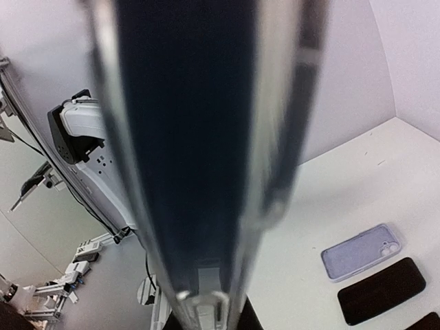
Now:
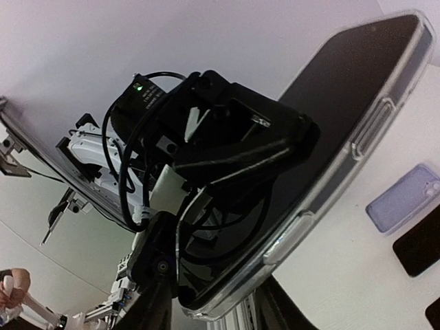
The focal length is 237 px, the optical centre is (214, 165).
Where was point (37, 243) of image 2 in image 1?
[5, 209]
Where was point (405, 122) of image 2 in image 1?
[381, 179]
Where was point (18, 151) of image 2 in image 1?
[8, 115]
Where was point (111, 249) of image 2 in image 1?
[73, 230]
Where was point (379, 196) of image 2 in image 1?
[337, 244]
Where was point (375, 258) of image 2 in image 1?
[318, 300]
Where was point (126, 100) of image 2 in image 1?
moved
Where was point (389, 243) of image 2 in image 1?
[335, 290]
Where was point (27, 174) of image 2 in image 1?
[10, 139]
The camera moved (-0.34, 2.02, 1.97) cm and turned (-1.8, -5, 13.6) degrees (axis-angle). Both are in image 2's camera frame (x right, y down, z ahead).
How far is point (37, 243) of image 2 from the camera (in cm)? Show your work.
Same point in image 1: (5, 209)
Lens distortion: too large to triangulate
Depth by eye ≈ 125.9 cm
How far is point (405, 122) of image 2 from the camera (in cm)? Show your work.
Same point in image 1: (381, 179)
Lens distortion: too large to triangulate
Depth by eye ≈ 40.2 cm
